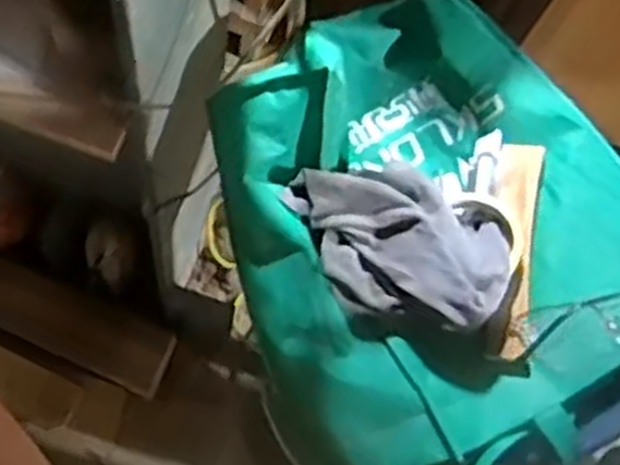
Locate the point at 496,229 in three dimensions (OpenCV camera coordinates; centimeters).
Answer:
(15.0, -0.4, 74.8)

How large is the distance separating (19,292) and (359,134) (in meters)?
0.810

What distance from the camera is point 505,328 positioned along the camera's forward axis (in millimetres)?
742

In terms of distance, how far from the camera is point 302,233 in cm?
72.8

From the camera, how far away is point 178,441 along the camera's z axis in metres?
1.459

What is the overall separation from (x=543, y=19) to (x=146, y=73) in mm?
825

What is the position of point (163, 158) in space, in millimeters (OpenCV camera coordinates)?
(-146, -74, 862)

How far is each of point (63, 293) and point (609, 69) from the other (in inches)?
36.90

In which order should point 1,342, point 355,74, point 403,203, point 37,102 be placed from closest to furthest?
point 37,102
point 403,203
point 355,74
point 1,342

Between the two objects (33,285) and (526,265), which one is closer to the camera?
(526,265)

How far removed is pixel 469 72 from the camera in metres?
0.805

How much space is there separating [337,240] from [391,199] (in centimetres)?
5.5

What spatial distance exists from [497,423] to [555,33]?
2.818ft

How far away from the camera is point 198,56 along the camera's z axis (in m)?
0.825

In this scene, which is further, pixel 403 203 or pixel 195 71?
pixel 195 71

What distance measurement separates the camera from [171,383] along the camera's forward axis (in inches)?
57.35

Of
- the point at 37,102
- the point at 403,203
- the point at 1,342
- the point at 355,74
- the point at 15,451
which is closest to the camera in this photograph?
the point at 15,451

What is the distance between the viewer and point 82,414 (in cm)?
141.6

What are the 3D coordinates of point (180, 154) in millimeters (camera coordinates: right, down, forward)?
(-131, -79, 874)

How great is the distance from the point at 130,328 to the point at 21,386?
0.199 m

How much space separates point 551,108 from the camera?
2.618ft

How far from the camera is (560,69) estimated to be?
147.2cm

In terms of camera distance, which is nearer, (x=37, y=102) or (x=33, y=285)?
(x=37, y=102)
